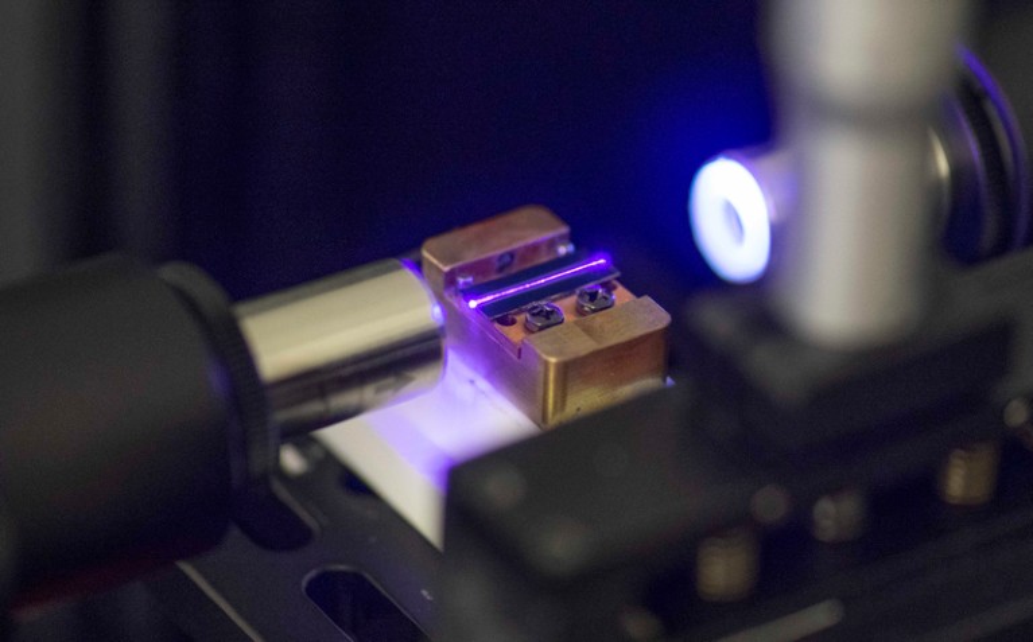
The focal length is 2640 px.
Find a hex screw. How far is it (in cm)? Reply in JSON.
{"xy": [727, 565], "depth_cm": 31.2}
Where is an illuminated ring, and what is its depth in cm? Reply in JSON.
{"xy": [730, 220], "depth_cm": 35.8}
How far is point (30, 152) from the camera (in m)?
0.407
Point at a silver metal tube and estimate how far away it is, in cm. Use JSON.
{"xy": [344, 343], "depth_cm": 35.1}
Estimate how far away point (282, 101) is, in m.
0.437
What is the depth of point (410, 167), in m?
0.463
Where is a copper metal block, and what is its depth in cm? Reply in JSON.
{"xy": [552, 351], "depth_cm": 36.5}
